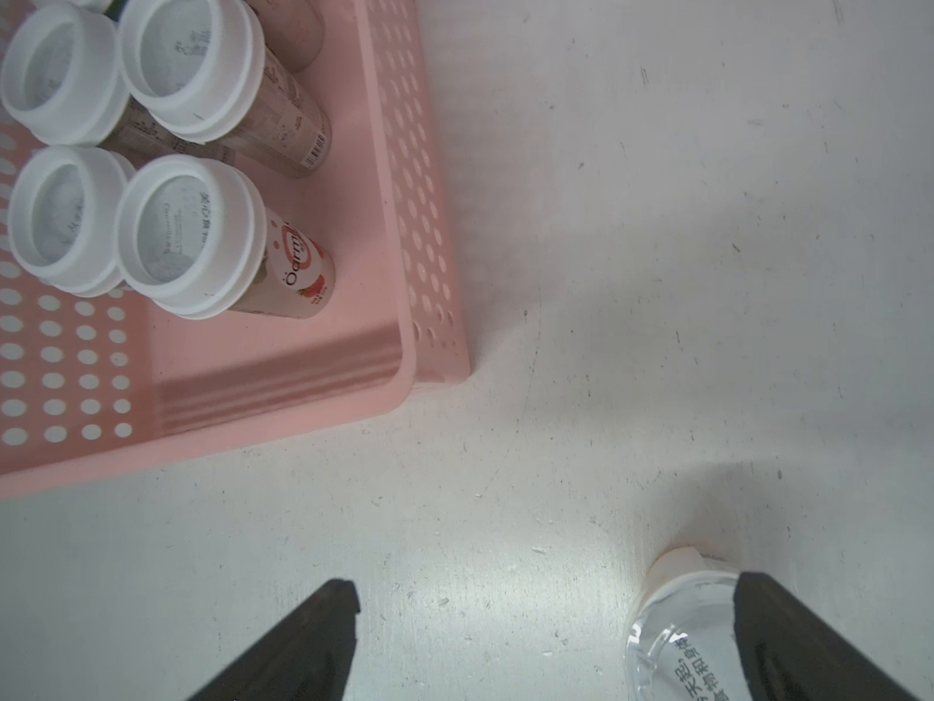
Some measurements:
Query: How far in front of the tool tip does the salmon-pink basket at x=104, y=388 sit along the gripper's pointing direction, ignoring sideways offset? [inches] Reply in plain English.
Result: The fingertips would draw level with the salmon-pink basket at x=104, y=388 after a forward move of 6.1 in.
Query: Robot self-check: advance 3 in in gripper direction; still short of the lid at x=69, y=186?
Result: Yes.
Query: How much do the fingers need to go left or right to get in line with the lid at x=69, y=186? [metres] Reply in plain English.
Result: The sideways correction needed to align the end effector with the lid at x=69, y=186 is 0.240 m left.
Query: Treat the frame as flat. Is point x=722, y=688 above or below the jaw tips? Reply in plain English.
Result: Point x=722, y=688 appears below the jaw tips in the frame.
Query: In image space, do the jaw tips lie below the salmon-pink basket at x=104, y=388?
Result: Yes.
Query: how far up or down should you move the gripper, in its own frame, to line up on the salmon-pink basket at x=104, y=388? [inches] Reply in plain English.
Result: The up/down move of the end effector in its own frame that lines it up with the salmon-pink basket at x=104, y=388 is 1.4 in down.
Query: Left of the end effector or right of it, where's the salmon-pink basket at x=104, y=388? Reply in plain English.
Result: The side of the gripper that the salmon-pink basket at x=104, y=388 is on is the left.
